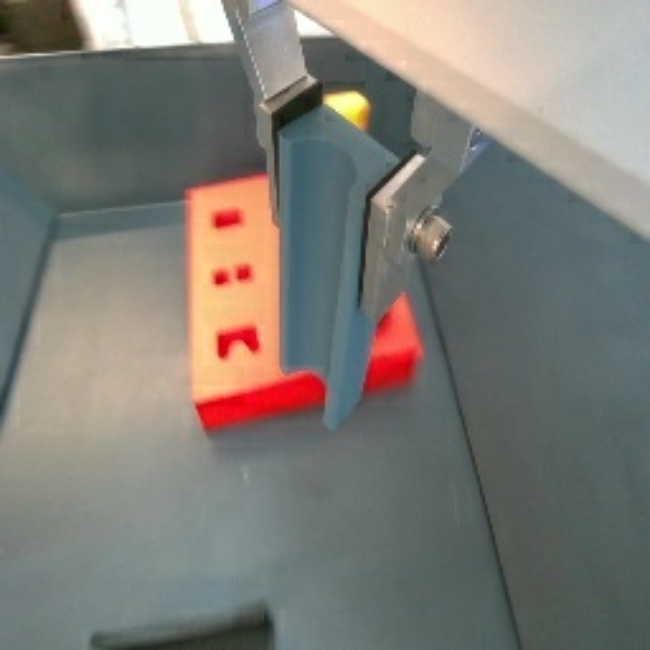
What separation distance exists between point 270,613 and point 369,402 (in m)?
0.181

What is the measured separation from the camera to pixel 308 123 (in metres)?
0.131

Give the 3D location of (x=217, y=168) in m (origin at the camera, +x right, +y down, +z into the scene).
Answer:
(-0.140, -0.163, 0.548)

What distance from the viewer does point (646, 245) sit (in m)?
0.330

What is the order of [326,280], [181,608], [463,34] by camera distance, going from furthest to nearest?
[181,608] → [326,280] → [463,34]

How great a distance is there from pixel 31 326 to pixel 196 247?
212mm

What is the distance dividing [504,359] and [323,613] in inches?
9.88

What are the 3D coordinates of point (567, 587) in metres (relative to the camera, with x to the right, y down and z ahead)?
(0.199, 0.157, 0.313)

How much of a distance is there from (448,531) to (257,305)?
25.3 centimetres

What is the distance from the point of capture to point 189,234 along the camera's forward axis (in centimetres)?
53.3

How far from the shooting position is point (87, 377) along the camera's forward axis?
0.437 metres

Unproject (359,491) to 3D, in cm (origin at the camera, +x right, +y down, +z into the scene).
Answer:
(4.1, 12.3, 38.9)

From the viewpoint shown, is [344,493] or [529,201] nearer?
[344,493]

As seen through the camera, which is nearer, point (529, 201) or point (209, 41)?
point (529, 201)

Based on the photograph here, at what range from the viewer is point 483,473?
389mm

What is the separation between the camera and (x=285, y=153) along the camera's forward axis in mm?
128

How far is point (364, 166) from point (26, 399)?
459mm

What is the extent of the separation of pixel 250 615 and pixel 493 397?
0.276 m

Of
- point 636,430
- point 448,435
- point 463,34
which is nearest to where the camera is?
point 463,34

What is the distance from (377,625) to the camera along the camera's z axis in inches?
13.35

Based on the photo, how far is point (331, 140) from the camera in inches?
4.98

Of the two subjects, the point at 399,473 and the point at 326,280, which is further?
the point at 399,473

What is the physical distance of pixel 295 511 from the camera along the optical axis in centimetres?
37.9
